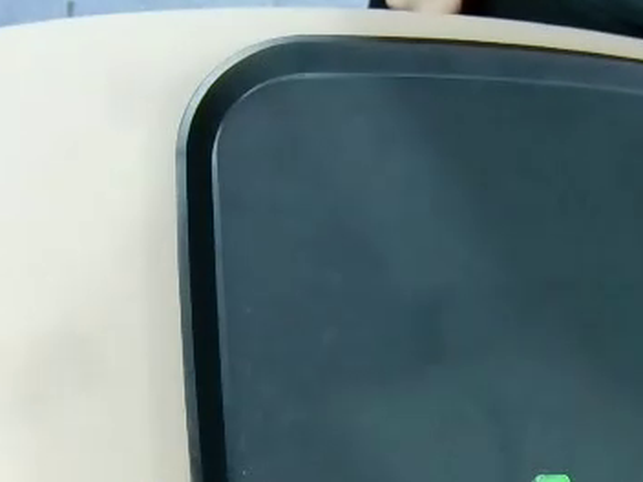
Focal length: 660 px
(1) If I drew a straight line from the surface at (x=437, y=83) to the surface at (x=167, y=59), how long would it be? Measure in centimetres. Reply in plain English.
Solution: distance from the surface at (x=437, y=83) to the surface at (x=167, y=59) is roughly 12.9 cm
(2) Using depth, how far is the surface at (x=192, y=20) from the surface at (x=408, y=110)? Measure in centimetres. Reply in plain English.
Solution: The distance of the surface at (x=192, y=20) from the surface at (x=408, y=110) is about 11.3 cm.
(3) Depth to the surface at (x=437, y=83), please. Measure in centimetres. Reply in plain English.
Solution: Relative to the camera, the surface at (x=437, y=83) sits at a depth of 31.1 cm.
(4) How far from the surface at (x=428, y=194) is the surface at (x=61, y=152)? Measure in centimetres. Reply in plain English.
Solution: In the real scene, the surface at (x=61, y=152) and the surface at (x=428, y=194) are separated by 16.6 cm, point to point.
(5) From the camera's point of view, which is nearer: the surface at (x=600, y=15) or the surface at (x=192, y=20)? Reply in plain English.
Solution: Of the surface at (x=600, y=15) and the surface at (x=192, y=20), the shallower in depth is the surface at (x=192, y=20).
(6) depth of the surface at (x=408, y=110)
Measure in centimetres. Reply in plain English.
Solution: Seen from the camera, the surface at (x=408, y=110) lies at a depth of 30.4 cm.
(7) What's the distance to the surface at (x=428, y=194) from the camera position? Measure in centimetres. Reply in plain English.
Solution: The scene depth at the surface at (x=428, y=194) is 29.3 cm.
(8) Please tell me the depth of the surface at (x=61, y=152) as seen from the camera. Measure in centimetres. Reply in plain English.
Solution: The surface at (x=61, y=152) appears at a camera distance of 28.1 cm.
